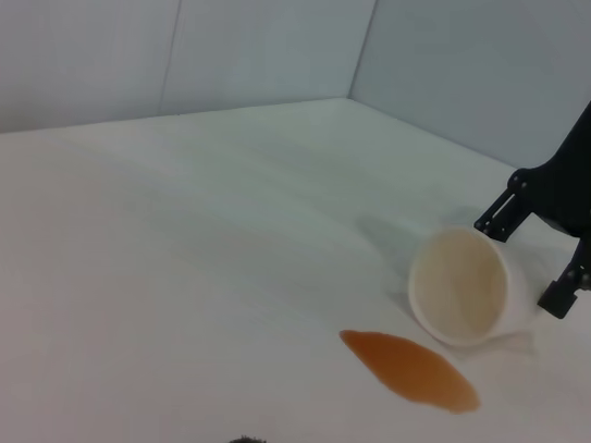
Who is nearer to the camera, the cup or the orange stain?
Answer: The orange stain.
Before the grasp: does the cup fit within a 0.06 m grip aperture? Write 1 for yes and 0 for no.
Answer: 0
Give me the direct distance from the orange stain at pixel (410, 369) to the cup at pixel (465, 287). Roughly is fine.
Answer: Approximately 0.08 m.
